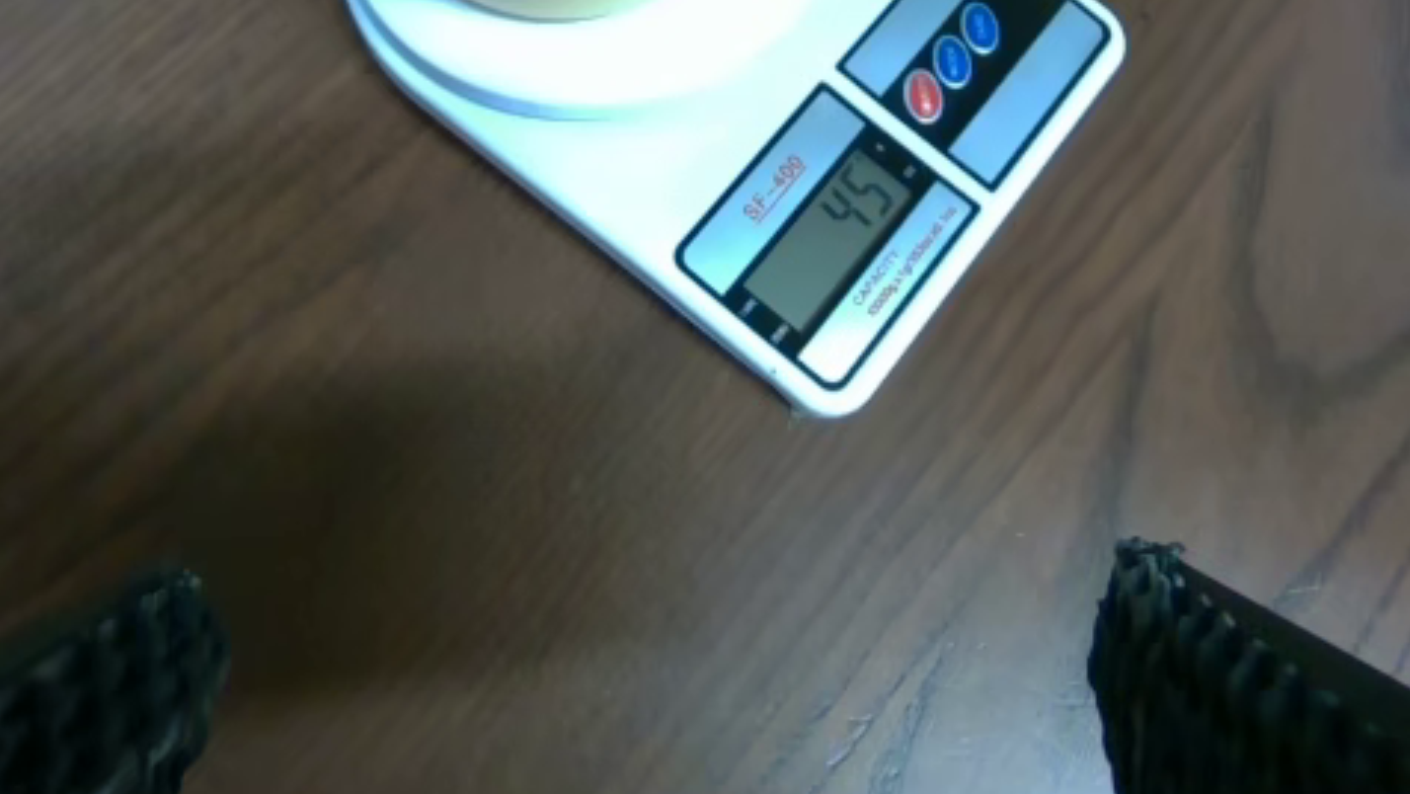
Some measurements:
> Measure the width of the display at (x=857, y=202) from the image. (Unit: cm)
1.9 cm
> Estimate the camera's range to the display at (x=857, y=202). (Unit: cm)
25.6 cm
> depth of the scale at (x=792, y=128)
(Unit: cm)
26.0 cm
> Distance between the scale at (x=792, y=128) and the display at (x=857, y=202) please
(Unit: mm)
27 mm
